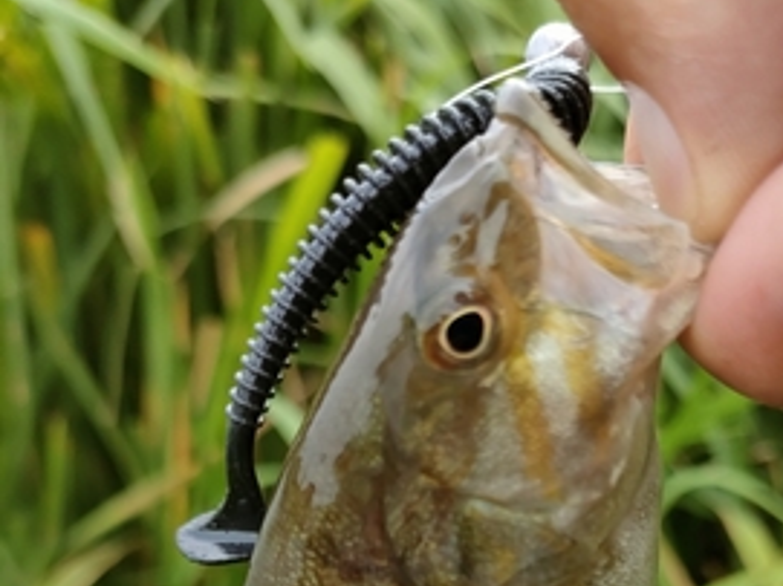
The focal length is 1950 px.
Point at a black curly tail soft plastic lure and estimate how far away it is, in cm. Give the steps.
Pixel: (345, 252)
Endpoints: (177, 541), (547, 27)
Size in the image = √((547 − 177)² + (541 − 27)²) = 633 px
True size ≈ 5.6 cm
Distance = focal length × true size ÷ size in the image = 1950 × 5.6 ÷ 633 = 17.3 cm
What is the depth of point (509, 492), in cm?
18.1
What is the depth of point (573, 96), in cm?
17.5
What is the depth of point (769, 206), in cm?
16.3
